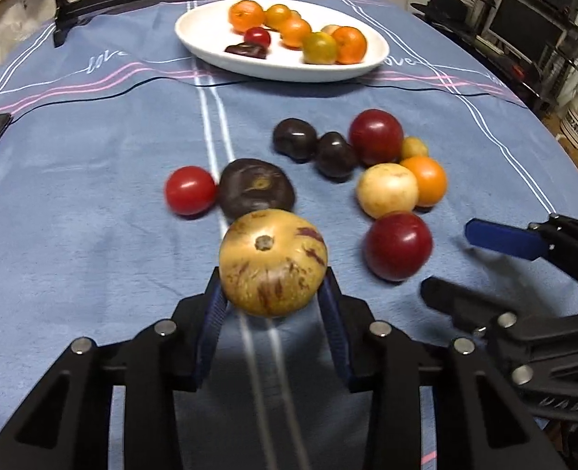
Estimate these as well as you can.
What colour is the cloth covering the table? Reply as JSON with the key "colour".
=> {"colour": "blue"}
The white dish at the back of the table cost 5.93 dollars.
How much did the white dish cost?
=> 5.93 dollars
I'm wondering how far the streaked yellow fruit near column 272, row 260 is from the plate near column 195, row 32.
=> About 12.5 inches.
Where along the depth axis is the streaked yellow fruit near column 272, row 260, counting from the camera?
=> About 4.0 inches.
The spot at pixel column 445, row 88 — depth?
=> About 11.7 inches.
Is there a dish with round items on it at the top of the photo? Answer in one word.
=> Yes
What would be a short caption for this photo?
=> Robot gripper holding a round fruit
